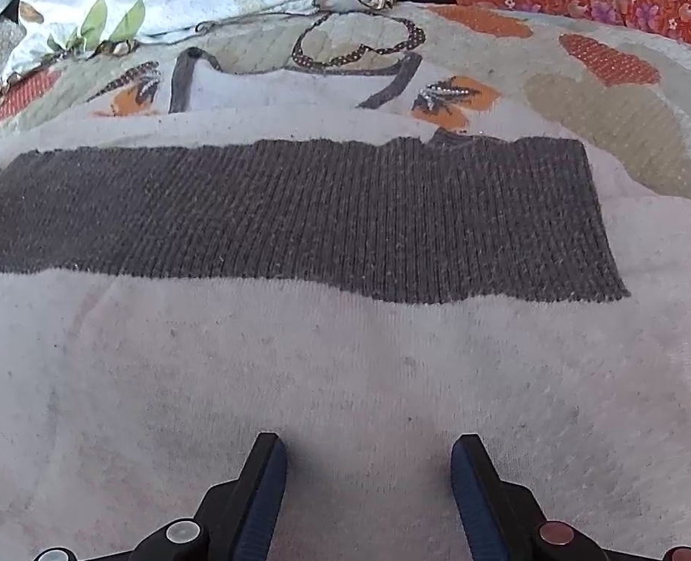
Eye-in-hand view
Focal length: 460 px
pixel (558,407) depth estimate (cm): 11.6
pixel (657,500) distance from lens (cm): 9.2
pixel (234,443) distance from lens (cm): 11.7
camera depth of pixel (27,182) (cm): 19.9
deeper object, pixel (409,419) vs pixel (470,459): pixel (409,419)
sensor-to-pixel (559,426) distance (cm): 11.3
